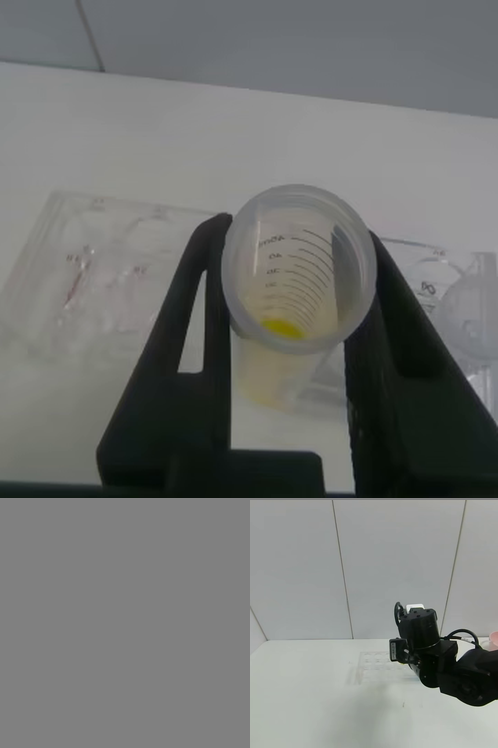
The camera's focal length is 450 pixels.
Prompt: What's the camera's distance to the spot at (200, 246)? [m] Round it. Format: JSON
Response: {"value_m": 0.11}

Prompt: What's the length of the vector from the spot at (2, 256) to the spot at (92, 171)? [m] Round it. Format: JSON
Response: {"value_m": 0.09}

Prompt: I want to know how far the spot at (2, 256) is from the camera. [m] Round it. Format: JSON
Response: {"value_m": 0.32}

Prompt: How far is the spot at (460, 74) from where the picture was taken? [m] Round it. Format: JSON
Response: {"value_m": 0.34}

